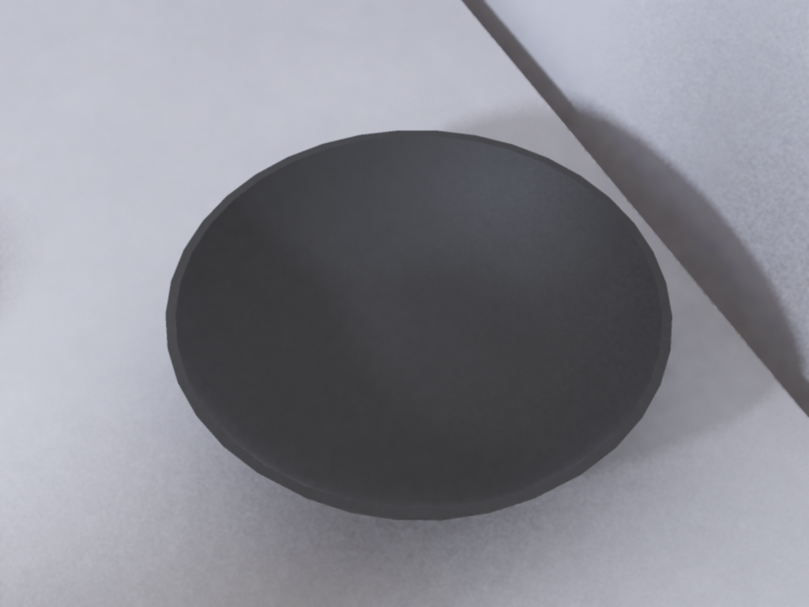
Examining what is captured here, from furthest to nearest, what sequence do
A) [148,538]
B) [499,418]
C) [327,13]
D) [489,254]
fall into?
[327,13] > [489,254] > [499,418] > [148,538]

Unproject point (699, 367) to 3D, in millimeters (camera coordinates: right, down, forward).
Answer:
(96, 21, 399)

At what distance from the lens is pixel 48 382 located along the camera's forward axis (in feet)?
1.293

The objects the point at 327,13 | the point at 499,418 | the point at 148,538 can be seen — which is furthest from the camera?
the point at 327,13

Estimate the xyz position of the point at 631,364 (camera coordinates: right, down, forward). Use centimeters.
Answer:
(6.8, 1.8, 36.8)

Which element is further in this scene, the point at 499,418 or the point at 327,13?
the point at 327,13

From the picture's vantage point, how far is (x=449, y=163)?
419 millimetres

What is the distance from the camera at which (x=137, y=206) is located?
0.445 m

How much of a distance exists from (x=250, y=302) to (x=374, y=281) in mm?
45

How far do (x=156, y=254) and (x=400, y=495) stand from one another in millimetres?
136

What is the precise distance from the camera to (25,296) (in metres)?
0.418

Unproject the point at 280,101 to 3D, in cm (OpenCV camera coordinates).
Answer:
(-4.9, -7.9, 48.3)

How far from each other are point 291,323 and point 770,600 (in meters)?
0.169

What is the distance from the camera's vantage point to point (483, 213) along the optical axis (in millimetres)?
420

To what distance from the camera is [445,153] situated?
41.8 centimetres

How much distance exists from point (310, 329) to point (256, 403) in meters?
0.040

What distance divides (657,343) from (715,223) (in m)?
0.082

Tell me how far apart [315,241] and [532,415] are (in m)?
0.095

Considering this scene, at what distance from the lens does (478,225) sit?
16.54 inches

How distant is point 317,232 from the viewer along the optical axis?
0.416m

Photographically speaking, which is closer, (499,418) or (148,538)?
(148,538)

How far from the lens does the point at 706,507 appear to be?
1.197ft
